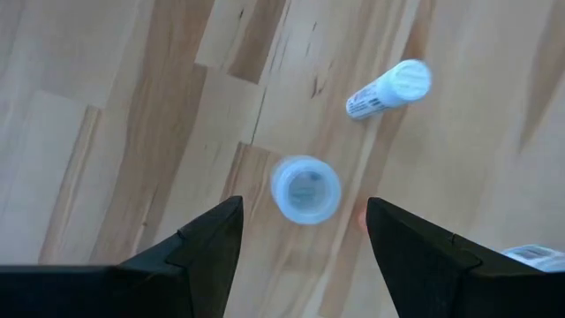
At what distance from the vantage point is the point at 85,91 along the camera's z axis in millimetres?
184

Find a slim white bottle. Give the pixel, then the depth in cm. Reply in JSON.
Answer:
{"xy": [387, 88], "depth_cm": 13.0}

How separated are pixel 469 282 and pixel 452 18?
0.208 meters

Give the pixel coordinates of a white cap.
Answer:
(304, 187)

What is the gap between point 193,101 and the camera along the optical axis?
189mm

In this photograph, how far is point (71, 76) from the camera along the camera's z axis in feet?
0.600

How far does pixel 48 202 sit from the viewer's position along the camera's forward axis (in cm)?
18.5

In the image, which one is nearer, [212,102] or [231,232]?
[231,232]

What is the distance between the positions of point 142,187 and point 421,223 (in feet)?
0.562

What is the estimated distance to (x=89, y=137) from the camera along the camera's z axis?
185mm

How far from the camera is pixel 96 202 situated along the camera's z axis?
0.187 metres

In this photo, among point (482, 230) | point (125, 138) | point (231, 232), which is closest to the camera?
point (231, 232)

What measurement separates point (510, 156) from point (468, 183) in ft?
0.124

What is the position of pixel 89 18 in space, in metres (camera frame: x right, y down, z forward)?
(-0.126, -0.092, 0.182)

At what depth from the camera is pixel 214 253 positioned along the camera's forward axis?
73 millimetres

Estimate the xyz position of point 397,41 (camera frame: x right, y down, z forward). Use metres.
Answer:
(0.079, -0.084, 0.198)

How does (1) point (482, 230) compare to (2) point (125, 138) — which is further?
(1) point (482, 230)

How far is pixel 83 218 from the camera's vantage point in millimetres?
187

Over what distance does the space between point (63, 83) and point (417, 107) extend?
0.238 metres
